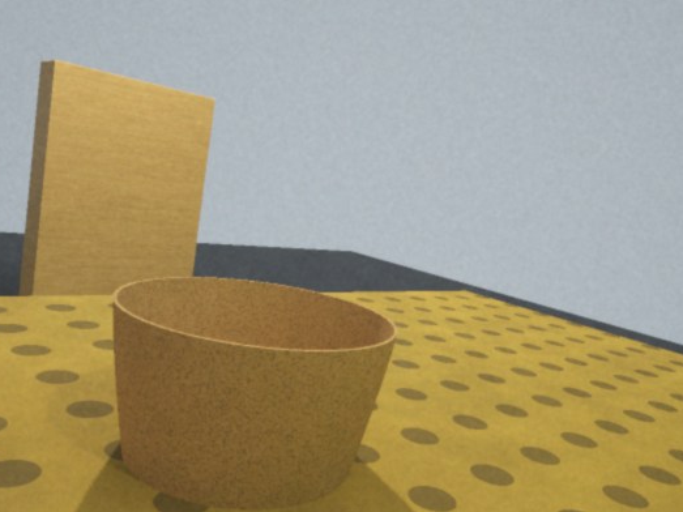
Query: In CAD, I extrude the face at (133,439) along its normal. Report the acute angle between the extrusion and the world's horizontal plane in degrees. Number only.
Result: 10
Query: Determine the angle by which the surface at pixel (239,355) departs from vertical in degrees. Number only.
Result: 6
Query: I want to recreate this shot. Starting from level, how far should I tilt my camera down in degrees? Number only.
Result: 7
